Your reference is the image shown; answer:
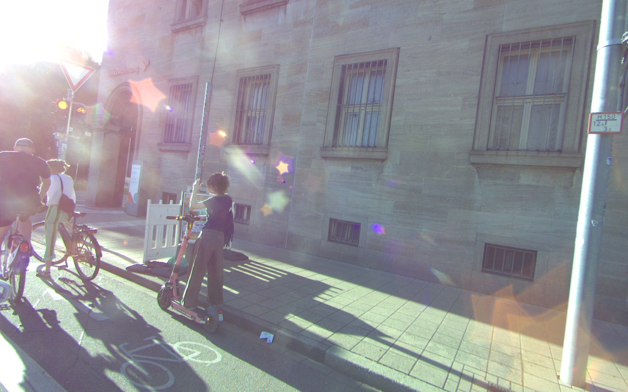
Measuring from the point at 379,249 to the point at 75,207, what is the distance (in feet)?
18.2

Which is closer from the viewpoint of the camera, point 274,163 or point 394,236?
point 394,236

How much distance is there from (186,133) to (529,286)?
1012 centimetres

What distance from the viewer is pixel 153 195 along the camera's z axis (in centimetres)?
1150

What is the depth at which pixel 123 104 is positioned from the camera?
1372 centimetres

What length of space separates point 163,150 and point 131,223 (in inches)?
105

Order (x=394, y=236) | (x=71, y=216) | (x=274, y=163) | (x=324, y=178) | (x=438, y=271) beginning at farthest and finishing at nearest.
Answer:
(x=274, y=163) > (x=324, y=178) > (x=394, y=236) > (x=438, y=271) > (x=71, y=216)

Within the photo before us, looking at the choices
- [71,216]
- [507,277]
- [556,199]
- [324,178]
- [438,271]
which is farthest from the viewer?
[324,178]

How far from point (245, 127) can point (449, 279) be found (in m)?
6.90

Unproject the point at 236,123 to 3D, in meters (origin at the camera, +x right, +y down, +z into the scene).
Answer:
(-2.33, -2.32, 9.60)

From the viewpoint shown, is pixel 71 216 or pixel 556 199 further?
pixel 556 199

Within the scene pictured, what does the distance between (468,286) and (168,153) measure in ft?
32.8

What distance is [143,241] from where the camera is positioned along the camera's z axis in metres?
7.69

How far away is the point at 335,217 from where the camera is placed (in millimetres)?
7709

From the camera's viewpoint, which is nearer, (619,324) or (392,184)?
(619,324)

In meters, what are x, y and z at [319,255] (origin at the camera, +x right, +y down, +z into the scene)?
(0.09, 1.19, 7.84)

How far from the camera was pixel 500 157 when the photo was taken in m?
5.90

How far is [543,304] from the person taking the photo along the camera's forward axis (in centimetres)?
551

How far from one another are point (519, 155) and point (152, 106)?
1165 centimetres

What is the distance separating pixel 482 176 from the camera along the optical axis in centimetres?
614

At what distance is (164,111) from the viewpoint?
11396 millimetres

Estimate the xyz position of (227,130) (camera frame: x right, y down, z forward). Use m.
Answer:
(-2.63, -2.15, 9.72)

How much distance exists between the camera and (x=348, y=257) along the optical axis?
7.45 m
